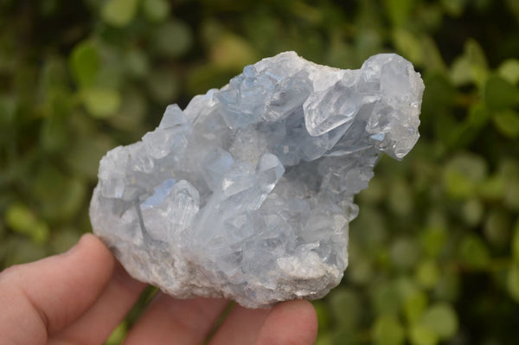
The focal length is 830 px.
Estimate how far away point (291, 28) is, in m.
0.42
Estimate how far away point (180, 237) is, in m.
0.28
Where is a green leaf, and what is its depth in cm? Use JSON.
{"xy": [85, 63], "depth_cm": 35.7}
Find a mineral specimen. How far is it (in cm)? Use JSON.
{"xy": [256, 179], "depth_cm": 28.1}
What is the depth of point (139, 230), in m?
0.30
